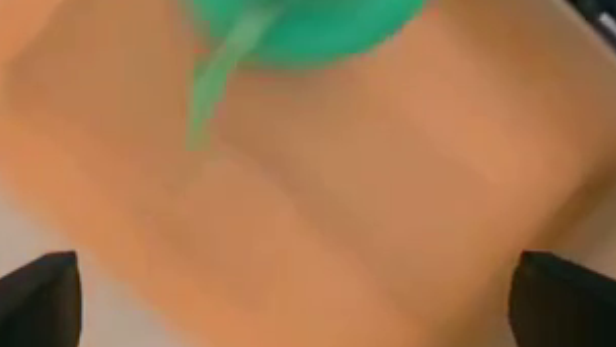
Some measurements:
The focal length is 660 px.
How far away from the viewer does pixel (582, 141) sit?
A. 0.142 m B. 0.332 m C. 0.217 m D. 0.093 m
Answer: B.
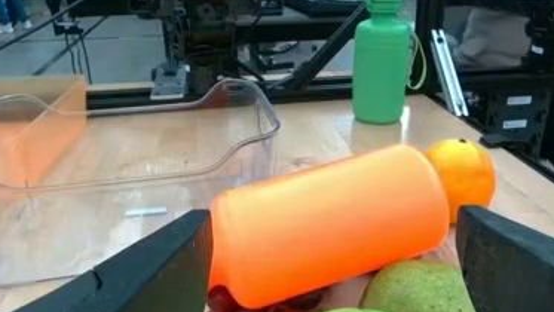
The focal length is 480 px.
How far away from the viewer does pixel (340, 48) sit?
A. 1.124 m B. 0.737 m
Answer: B.
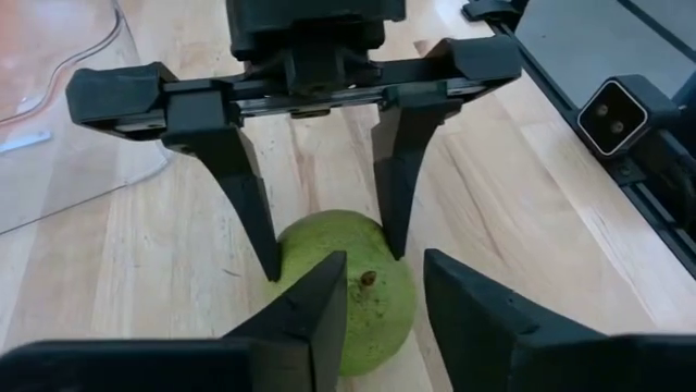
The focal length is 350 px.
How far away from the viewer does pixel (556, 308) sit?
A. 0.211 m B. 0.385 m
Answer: A.
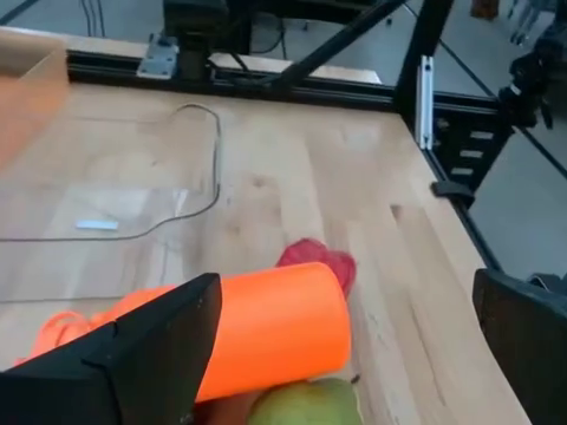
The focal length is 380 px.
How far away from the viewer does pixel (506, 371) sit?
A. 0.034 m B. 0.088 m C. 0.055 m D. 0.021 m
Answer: B.
